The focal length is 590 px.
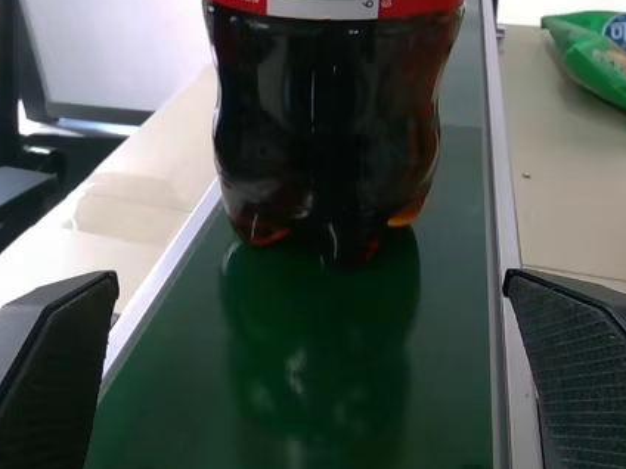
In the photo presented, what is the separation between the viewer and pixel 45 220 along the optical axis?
11.67 inches

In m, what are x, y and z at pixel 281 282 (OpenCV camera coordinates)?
(-0.008, 0.012, 0.148)

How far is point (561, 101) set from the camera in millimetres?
425

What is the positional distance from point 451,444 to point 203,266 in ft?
0.248

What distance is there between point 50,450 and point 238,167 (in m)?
0.093

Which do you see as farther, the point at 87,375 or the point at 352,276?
the point at 352,276

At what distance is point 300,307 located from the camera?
0.140m

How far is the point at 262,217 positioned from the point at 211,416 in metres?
0.057

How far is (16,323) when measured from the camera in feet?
0.228

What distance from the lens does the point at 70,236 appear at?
0.285m

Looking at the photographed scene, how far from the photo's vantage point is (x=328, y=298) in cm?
14.3

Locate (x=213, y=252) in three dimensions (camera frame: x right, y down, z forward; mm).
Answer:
(-27, 5, 157)

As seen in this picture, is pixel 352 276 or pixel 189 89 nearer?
pixel 352 276

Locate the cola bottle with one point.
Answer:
(341, 50)

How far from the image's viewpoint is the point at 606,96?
0.394 metres

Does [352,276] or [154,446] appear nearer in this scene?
[154,446]

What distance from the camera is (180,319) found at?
135mm

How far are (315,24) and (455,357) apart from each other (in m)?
0.077
